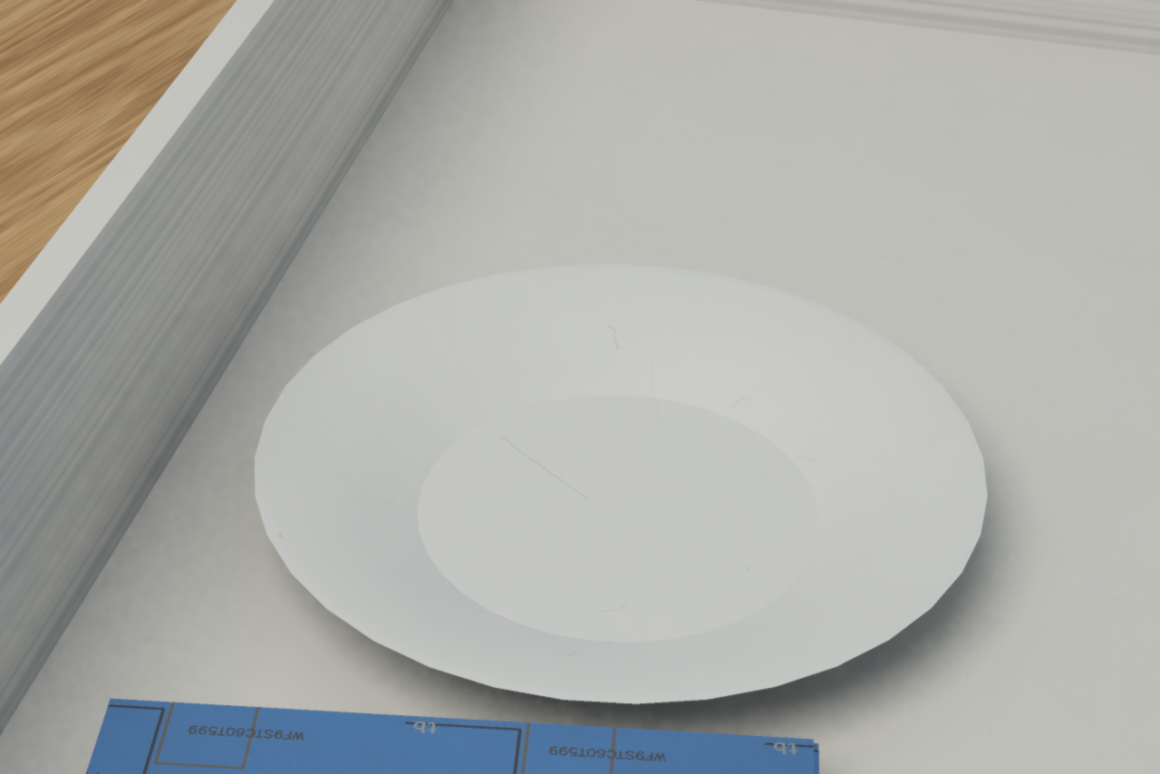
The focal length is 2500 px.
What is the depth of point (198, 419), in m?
0.559
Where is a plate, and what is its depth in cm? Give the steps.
Position in the image: (620, 483)
Endpoints: (254, 465), (986, 501)
Span in pixels = sqrt((986 - 254)^2 + (501 - 465)^2) = 733 px
Physical span: about 15.1 cm
Depth = focal length * physical span / span in pixels = 2500 * 15.1 / 733 = 51.5 cm
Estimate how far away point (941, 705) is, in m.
0.486
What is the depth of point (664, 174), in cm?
65.3
